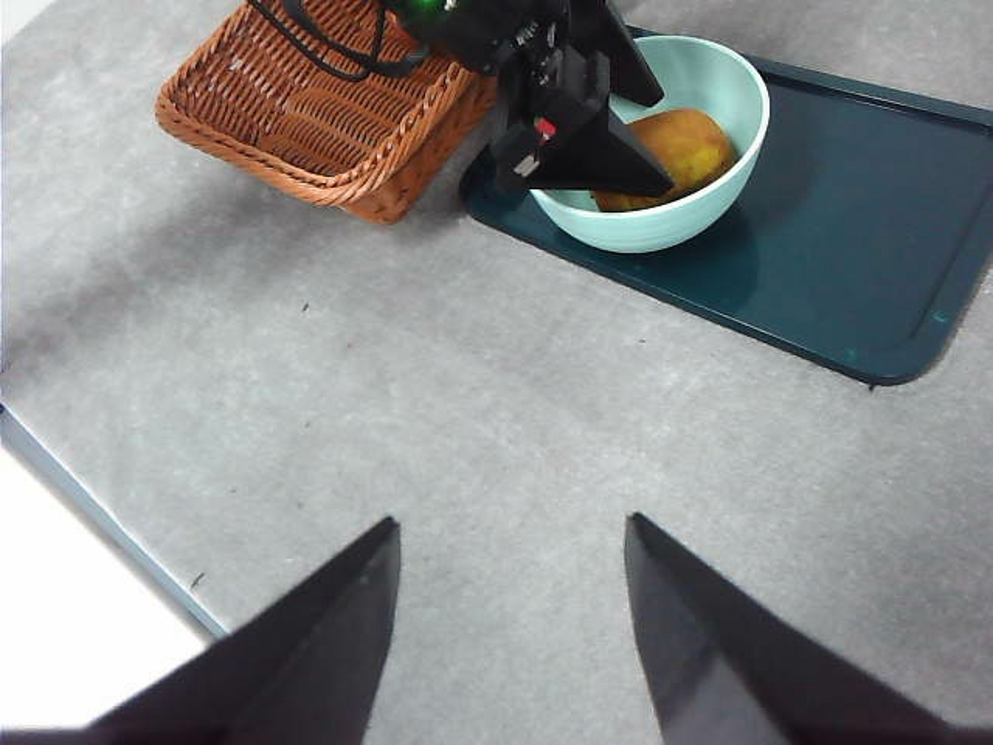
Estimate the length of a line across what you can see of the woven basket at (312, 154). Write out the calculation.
Physical size ≈ 18.6 cm
Opposite edges: (181, 69), (451, 152)
Size in pixels = √((451 − 181)² + (152 − 69)²) = 282 px
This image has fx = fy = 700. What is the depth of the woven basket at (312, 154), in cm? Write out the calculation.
Depth = focal length × physical size / size in pixels = 700 × 18.6 / 282 = 46.2 cm
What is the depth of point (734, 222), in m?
0.36
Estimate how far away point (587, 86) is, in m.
0.29
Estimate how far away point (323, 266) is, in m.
0.42
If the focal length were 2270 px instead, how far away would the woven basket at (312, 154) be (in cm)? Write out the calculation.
Depth = focal length × physical size / size in pixels = 2270 × 18.6 / 282 = 149.7 cm
